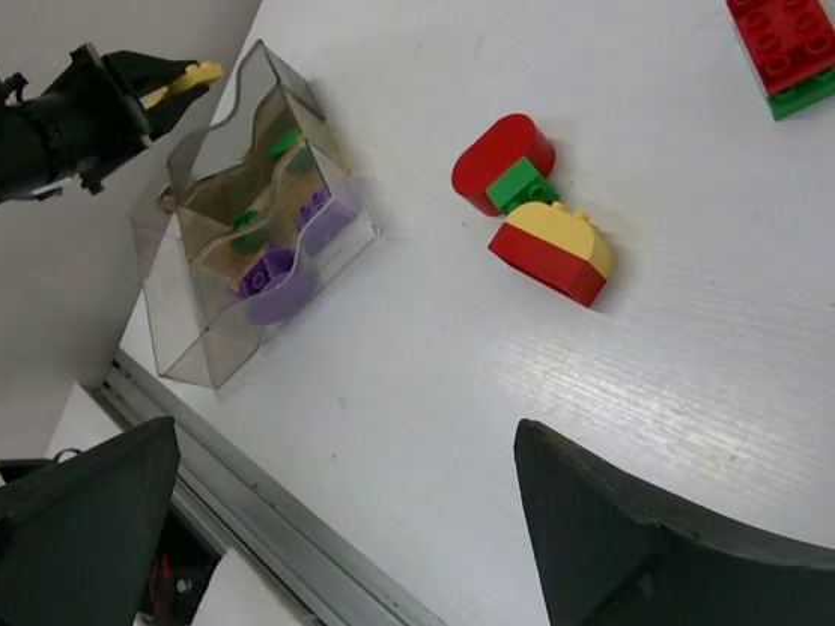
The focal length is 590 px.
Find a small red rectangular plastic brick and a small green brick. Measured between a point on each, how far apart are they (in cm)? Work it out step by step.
Small red rectangular plastic brick: at (786, 33), depth ≈ 28.2 cm
Small green brick: at (522, 184), depth ≈ 35.6 cm
Offset across the image ≈ 11.9 cm
Depth offset = 35.6 - 28.2 = 7.4 cm
Distance = √(offset across the image² + depth offset²) = √(11.9² + 7.4²) = 14.0 cm
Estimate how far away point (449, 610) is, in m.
0.354
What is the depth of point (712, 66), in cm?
33.0
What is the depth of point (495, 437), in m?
0.362
